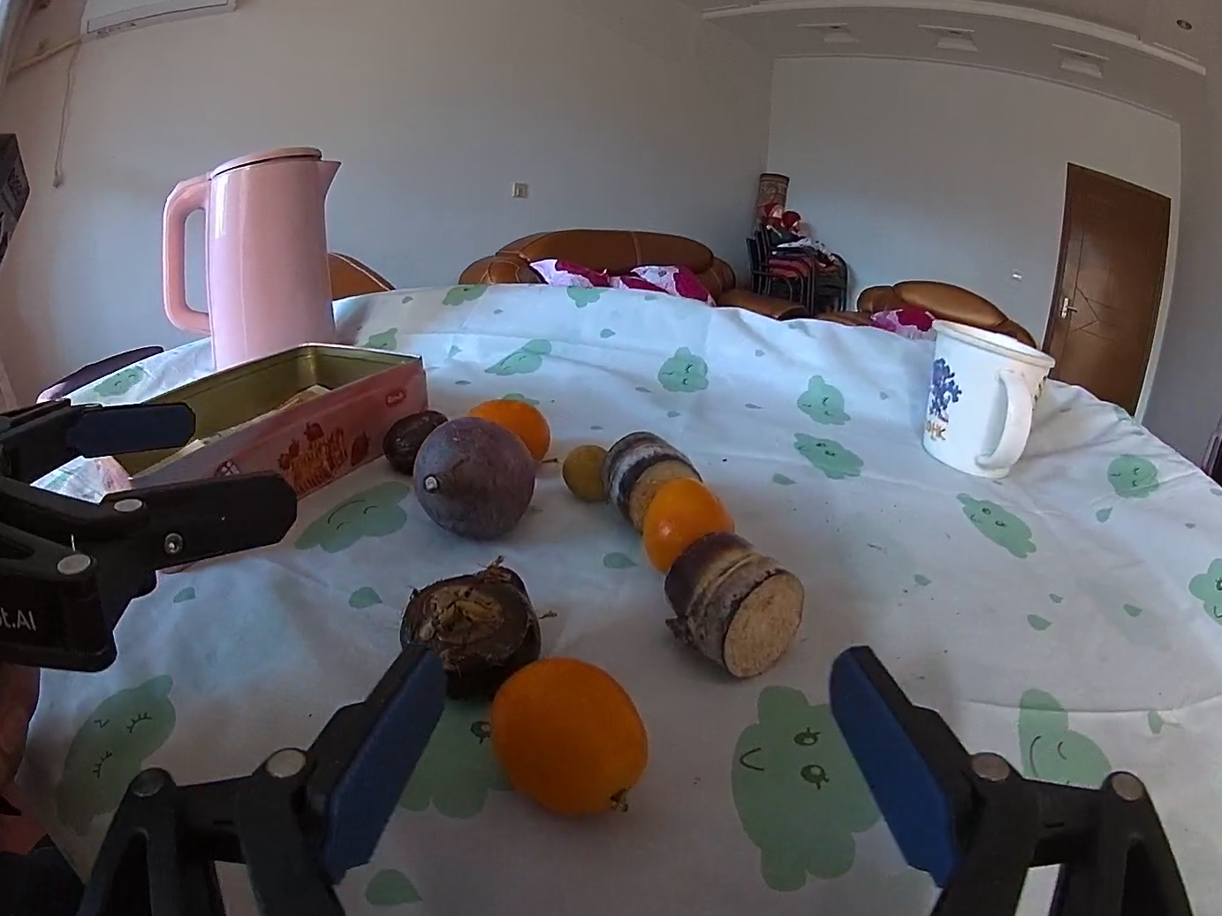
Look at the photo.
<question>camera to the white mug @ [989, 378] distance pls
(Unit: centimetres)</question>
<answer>That's 29.5 cm.</answer>
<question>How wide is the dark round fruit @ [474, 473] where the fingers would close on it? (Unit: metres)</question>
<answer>Somewhere near 0.050 m.</answer>
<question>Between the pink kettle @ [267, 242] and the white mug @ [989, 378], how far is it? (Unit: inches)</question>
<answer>Straight line: 23.4 in.</answer>
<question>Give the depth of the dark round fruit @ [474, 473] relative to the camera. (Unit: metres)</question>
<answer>Estimated at 0.201 m.</answer>
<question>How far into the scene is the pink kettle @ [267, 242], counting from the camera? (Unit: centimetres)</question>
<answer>Approximately 37.0 cm.</answer>
